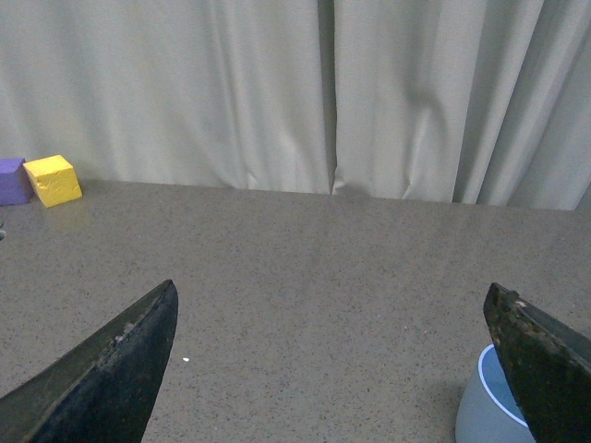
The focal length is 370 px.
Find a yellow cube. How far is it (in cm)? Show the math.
Position in the image: (52, 175)
Edges: (45, 158), (60, 203)
Size in the image = √((60 - 45)² + (203 - 158)²) = 47 px
Real size ≈ 8.3 cm
Depth = focal length · real size / size in the image = 370 · 8.3 / 47 = 65.3 cm
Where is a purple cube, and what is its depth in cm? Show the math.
Position in the image: (15, 185)
Edges: (16, 158), (16, 203)
Size in the image = 203 - 158 = 45 px
Real size ≈ 7.7 cm
Depth = focal length · real size / size in the image = 370 · 7.7 / 45 = 63.3 cm
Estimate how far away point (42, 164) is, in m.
0.617
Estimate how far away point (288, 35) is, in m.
0.559
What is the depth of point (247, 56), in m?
0.575
